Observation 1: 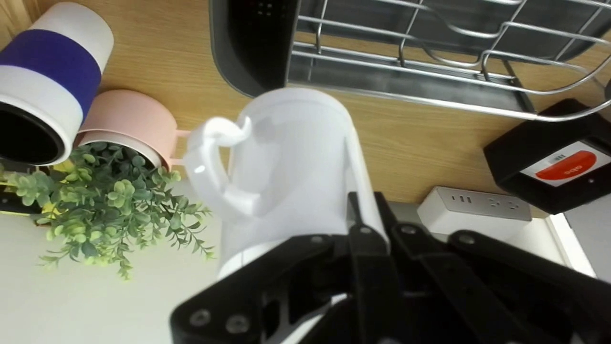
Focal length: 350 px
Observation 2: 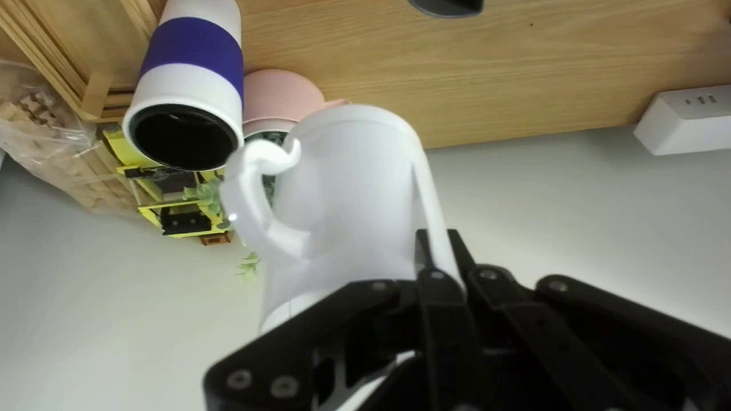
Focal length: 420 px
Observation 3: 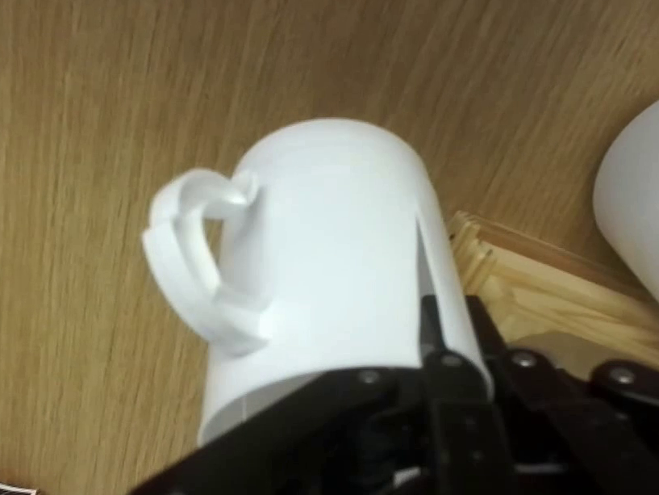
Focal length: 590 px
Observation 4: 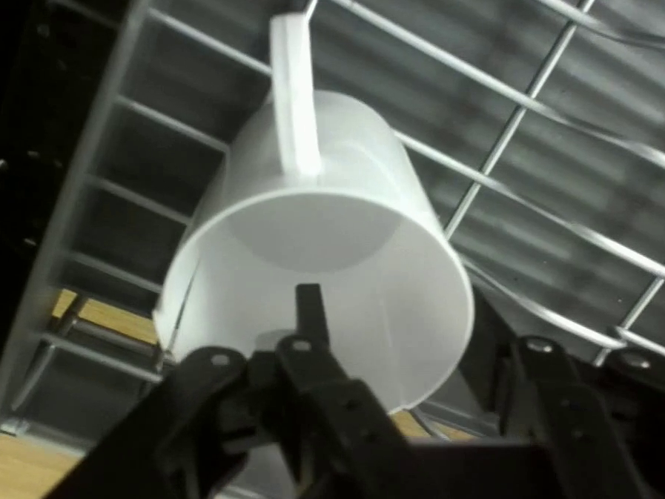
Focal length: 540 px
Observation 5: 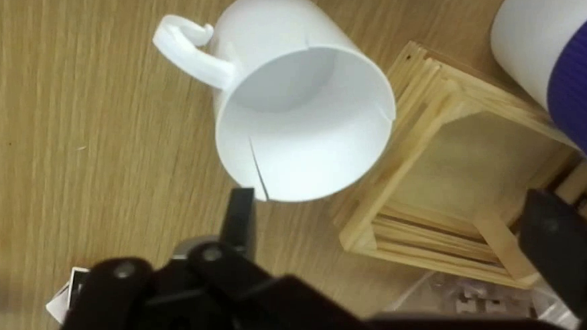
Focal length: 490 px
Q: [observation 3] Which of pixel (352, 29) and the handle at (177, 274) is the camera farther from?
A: pixel (352, 29)
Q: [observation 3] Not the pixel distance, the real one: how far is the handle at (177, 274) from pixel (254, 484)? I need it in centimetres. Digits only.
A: 5
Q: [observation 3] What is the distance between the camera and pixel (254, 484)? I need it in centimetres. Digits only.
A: 9
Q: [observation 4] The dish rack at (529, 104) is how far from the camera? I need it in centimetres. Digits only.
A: 19
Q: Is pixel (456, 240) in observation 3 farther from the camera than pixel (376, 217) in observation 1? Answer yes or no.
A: yes
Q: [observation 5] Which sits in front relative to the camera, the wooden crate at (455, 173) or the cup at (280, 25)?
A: cup
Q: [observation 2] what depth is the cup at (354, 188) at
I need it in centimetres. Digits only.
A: 16
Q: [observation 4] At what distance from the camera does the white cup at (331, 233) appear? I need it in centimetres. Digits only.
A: 19
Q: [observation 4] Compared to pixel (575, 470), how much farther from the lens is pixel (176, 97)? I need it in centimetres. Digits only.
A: 11
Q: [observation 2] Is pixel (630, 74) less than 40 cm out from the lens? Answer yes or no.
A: no
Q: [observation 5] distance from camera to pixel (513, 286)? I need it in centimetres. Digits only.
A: 35
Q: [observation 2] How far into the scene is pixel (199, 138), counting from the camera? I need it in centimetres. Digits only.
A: 36
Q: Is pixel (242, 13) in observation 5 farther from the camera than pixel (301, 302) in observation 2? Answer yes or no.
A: yes
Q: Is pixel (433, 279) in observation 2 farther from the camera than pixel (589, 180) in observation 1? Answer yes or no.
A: no
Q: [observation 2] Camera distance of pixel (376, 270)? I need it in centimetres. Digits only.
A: 14
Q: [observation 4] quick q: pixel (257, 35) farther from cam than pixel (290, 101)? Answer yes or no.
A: yes
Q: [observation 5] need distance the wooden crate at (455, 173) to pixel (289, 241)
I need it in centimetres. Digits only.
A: 13
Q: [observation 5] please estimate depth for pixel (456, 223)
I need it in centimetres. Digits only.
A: 37
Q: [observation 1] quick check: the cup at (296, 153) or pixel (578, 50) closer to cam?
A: cup at (296, 153)
